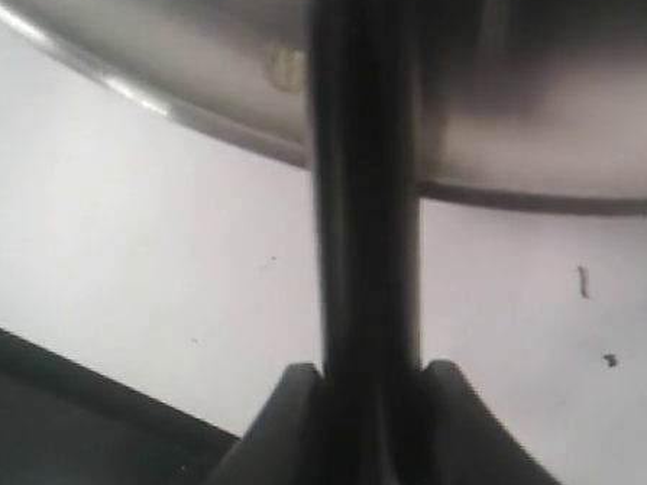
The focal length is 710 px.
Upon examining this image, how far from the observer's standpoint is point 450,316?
139 mm

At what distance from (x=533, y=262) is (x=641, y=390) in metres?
0.03

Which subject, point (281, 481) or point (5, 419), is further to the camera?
point (5, 419)

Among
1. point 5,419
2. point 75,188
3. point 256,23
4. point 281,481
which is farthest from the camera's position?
point 5,419

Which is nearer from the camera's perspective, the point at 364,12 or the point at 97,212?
the point at 364,12

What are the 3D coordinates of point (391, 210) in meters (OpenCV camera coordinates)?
(0.008, -0.004, 0.088)

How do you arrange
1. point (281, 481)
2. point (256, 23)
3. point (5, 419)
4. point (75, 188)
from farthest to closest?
point (5, 419) → point (75, 188) → point (256, 23) → point (281, 481)

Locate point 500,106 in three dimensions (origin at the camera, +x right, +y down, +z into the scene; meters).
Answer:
(0.027, -0.020, 0.106)

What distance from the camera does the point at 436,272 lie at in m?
0.13

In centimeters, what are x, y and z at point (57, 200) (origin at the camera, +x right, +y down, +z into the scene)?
(-5.6, -0.9, 15.4)

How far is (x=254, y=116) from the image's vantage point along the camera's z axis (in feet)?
0.40

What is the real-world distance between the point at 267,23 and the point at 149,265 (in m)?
0.07

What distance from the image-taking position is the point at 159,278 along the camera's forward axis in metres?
0.16

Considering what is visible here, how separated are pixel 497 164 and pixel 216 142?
5.0cm

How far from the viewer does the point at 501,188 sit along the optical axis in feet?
0.38

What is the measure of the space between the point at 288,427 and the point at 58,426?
20.7 cm

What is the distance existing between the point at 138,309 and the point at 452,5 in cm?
10.3

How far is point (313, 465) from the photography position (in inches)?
3.41

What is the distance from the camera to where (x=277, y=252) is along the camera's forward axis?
143 mm

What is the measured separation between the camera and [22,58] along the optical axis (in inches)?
5.32

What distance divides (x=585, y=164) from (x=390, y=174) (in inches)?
1.49

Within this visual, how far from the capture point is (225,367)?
0.556 ft

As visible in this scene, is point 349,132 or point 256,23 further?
point 256,23
